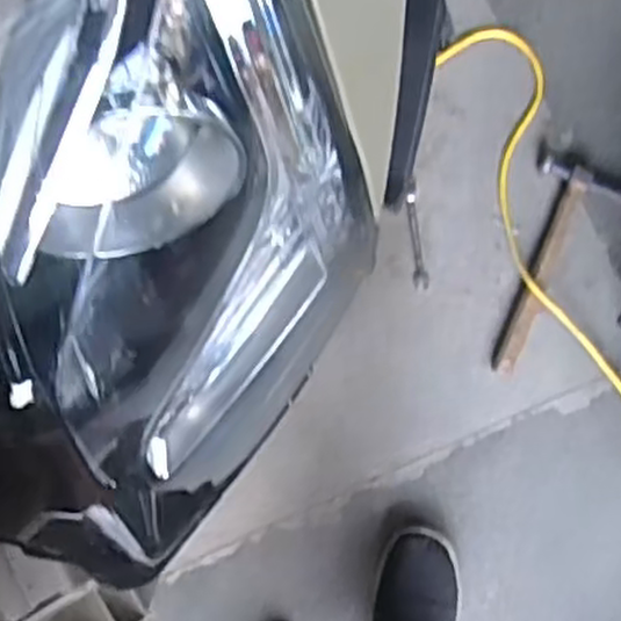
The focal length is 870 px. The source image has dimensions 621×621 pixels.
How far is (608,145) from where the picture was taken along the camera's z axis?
1.20m

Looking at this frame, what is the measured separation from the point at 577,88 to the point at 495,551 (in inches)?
25.82

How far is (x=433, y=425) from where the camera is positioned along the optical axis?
1.15 m

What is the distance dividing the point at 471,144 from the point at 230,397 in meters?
0.86

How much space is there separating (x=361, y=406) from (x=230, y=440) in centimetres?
72.7

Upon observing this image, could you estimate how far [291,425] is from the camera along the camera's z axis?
1.15 meters

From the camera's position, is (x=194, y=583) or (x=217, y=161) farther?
(x=194, y=583)

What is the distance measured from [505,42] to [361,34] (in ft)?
2.81

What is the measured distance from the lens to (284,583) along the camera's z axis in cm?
113.4

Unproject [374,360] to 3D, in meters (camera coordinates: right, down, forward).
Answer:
(0.086, 0.067, 1.154)

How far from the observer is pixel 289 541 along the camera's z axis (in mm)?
1140

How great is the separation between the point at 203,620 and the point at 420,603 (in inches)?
11.15

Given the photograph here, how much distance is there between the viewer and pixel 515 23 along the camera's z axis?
1.24 meters

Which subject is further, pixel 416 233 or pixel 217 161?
pixel 416 233

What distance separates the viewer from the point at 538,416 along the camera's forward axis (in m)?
1.15

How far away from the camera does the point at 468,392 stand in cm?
115.9

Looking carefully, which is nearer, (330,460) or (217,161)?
(217,161)

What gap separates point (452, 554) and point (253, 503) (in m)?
0.27

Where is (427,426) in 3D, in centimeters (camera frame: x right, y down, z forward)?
(15.7, 15.6, 115.2)

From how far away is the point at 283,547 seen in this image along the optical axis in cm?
113.9

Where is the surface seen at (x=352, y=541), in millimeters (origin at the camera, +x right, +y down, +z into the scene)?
(55, 304, 1135)
